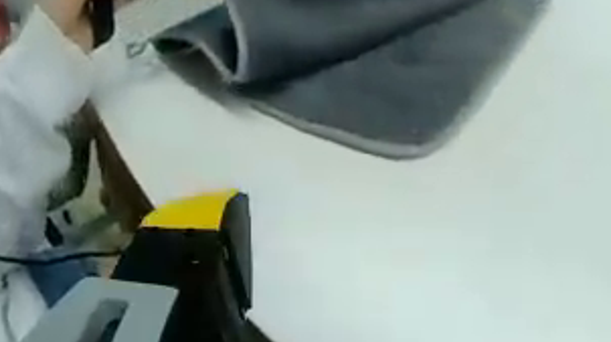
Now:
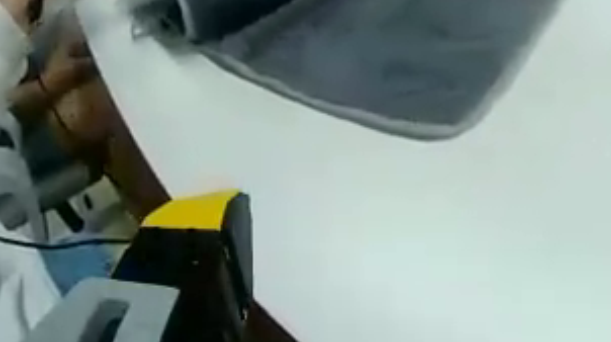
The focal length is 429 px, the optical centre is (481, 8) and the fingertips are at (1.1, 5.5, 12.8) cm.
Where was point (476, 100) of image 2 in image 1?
[451, 121]
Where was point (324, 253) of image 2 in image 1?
[306, 265]
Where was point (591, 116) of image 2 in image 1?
[563, 137]
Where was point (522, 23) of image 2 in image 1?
[497, 47]
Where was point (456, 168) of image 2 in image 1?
[434, 186]
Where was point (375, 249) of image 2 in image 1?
[354, 261]
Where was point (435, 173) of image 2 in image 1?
[414, 189]
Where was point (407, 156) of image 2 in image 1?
[386, 174]
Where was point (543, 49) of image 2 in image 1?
[517, 72]
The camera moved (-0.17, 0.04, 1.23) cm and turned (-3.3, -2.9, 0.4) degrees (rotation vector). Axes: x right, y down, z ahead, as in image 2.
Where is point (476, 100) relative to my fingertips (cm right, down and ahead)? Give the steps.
Match in image 1: (451, 121)
Lens distortion: small
Corrected for the turn = (451, 121) rotated by (3.3, 2.9, -0.4) degrees = (474, 95)
Disparity in y = 95 - 100 = -5 px, too small to triangulate
Depth: about 27.1 cm
Right of the camera = (x - centre x) * depth / focal length = (476 - 481) * 27.1 / 429 = -0.3 cm
Down from the camera = (y - centre y) * depth / focal length = (100 - 8) * 27.1 / 429 = 5.8 cm
Offset = (right, down, depth) - fingertips = (-0.3, 5.8, 27.1) - (1.1, 5.5, 12.8) = (-1.4, 0.3, 14.3) cm
Between the fingers? no
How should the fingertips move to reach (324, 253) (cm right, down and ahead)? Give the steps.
Match in image 1: (306, 265)
Lens distortion: too large to triangulate
Depth: about 16.8 cm
Right of the camera: about -7.4 cm
Down from the camera: about 11.5 cm
Offset = (right, down, depth) - fingertips = (-7.4, 11.5, 16.8) - (1.1, 5.5, 12.8) = (-8.5, 6.0, 4.0) cm
Between the fingers? no
